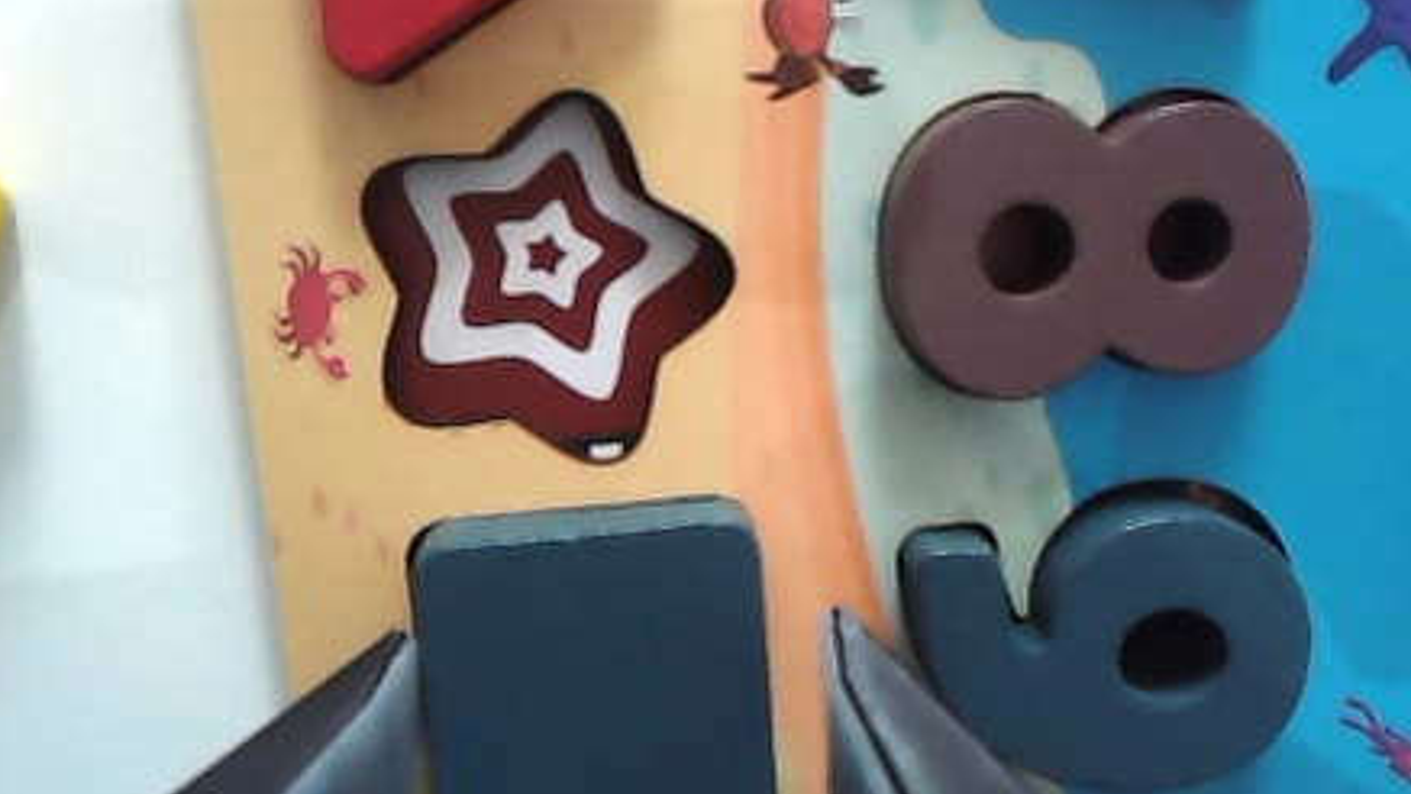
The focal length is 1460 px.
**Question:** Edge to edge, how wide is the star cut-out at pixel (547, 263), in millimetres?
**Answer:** Something like 33 millimetres.

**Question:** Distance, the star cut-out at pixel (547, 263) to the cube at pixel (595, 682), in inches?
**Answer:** 1.6 inches or so.

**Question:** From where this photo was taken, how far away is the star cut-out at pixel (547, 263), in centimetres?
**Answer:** The depth is 14.2 centimetres.

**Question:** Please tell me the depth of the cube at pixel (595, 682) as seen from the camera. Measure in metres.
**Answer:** That's 0.132 metres.

